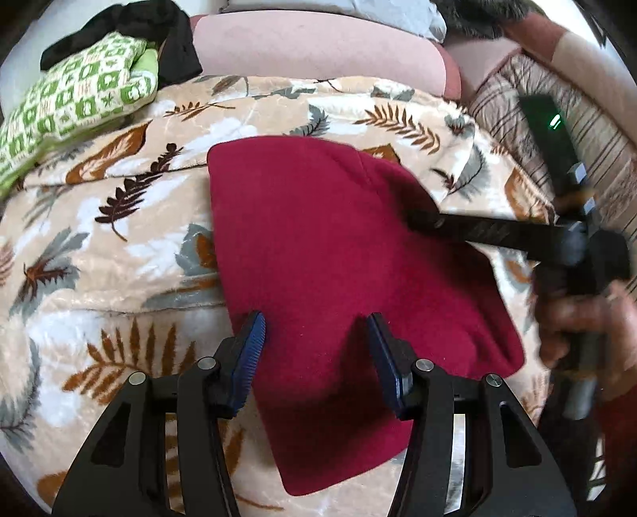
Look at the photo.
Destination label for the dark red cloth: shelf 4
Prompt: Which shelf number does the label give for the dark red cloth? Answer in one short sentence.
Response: The dark red cloth should go on shelf 4.

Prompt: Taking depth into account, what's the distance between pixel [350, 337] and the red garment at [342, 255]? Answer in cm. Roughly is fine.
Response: 5cm

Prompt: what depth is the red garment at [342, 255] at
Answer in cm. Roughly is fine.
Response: 16cm

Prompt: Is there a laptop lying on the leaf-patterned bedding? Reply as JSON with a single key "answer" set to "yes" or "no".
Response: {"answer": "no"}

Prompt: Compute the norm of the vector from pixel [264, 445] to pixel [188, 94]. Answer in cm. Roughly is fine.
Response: 55cm

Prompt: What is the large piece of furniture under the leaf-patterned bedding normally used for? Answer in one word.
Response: Sleeping

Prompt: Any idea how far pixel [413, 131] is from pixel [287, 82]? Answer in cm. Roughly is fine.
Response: 27cm

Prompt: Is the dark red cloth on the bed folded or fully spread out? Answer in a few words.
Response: Folded up

